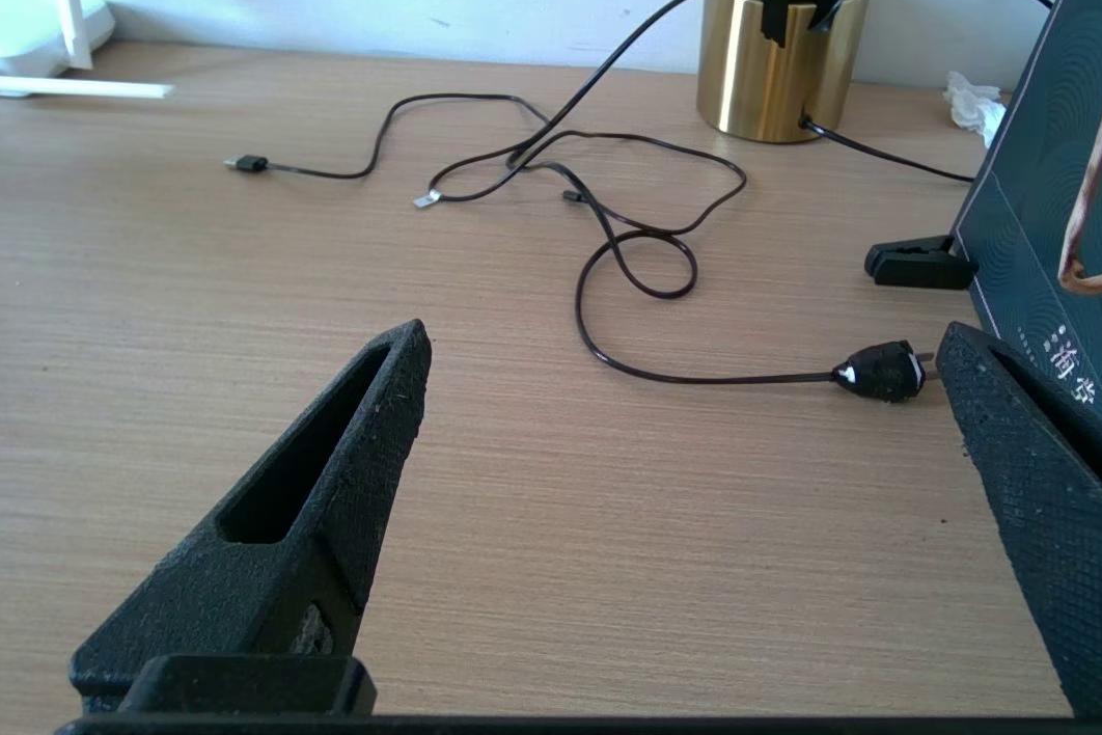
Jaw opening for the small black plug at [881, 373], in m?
0.029 m

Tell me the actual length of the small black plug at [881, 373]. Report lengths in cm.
4.4 cm

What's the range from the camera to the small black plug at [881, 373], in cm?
35.4 cm

